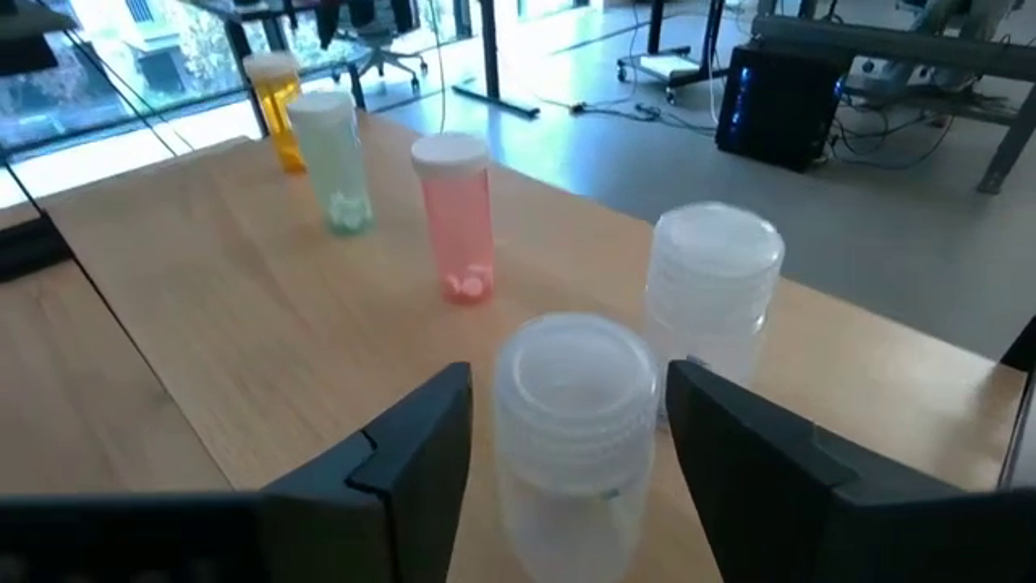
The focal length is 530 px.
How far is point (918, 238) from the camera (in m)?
2.028
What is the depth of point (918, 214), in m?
2.166
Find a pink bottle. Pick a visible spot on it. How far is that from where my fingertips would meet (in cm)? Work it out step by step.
Where the fingertips would meet: at (580, 383), depth ≈ 10.9 cm
Pink bottle: at (454, 219), depth ≈ 18.5 cm
Forward = object depth - fingertip depth = 18.5 - 10.9 = 7.6 cm
Right of the fingertips ≈ -3.7 cm
Down from the fingertips ≈ -4.5 cm
Total distance = √(forward² + right² + down²) = √(7.6² + (-3.7)² + (-4.5)²) = 9.6 cm
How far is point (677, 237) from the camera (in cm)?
13.6
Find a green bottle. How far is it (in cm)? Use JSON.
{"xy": [329, 162], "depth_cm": 22.6}
